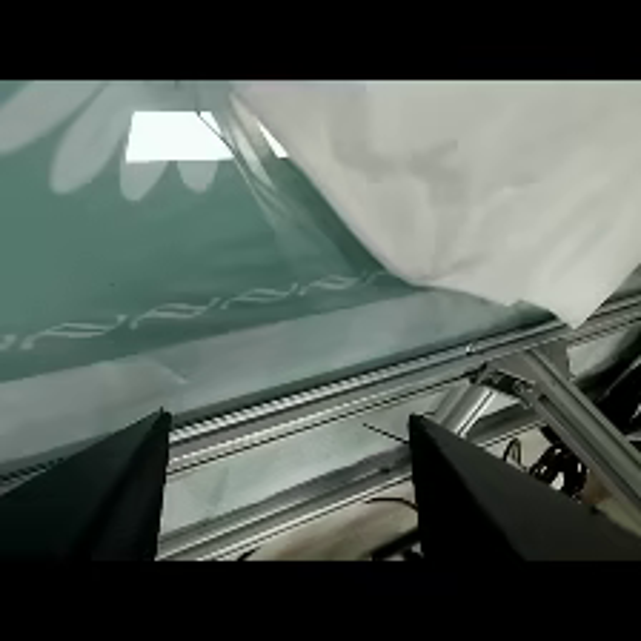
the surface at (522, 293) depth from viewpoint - 40.8 centimeters.
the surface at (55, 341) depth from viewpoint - 23.2 centimeters.
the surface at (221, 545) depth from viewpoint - 45.3 centimeters.
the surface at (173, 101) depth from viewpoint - 18.5 centimeters.
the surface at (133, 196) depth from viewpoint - 20.2 centimeters.
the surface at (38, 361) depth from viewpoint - 23.5 centimeters.
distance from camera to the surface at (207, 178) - 21.3 centimeters.
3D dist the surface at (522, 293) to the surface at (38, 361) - 28.4 centimeters.
